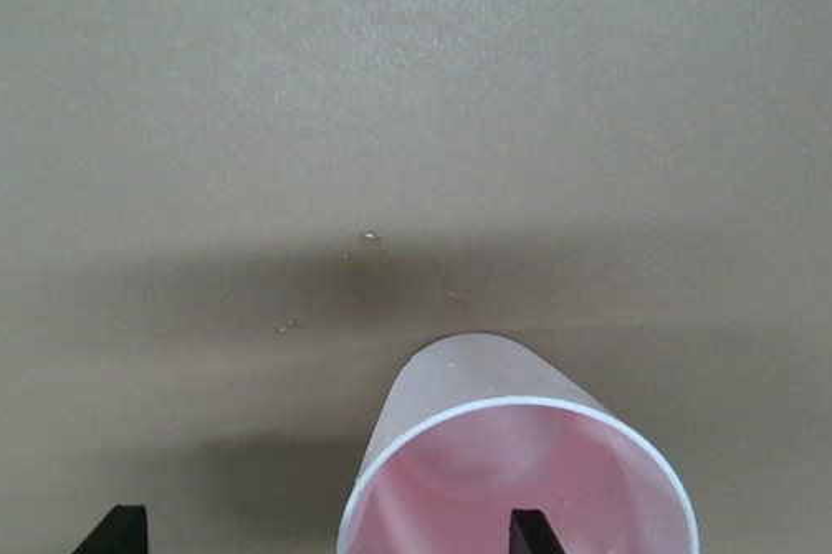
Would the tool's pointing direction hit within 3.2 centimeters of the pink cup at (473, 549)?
No
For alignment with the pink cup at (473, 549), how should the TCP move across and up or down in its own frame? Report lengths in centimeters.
Right 4.1 centimeters; down 2.0 centimeters
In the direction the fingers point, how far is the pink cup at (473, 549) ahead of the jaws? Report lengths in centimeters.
2.6 centimeters
